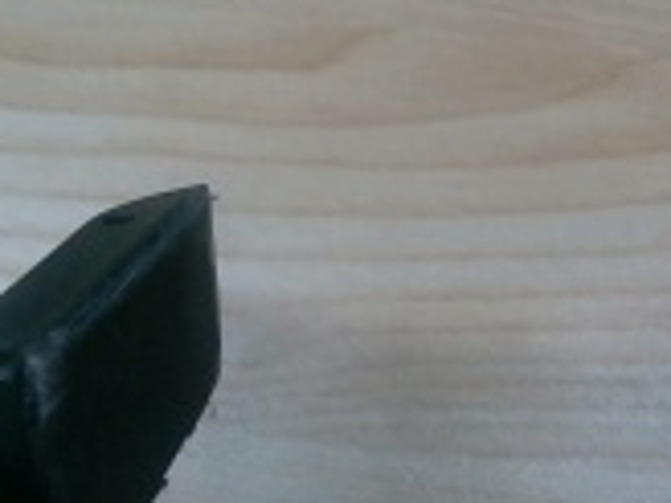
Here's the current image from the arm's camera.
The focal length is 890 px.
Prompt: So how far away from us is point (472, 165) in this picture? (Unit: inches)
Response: 6.1 in

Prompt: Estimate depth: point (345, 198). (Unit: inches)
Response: 6.0 in

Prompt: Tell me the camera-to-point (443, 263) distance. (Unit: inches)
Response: 5.6 in

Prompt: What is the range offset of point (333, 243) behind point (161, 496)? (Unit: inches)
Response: 0.9 in

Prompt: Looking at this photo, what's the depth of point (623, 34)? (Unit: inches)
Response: 6.8 in

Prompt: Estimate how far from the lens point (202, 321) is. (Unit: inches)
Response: 3.9 in

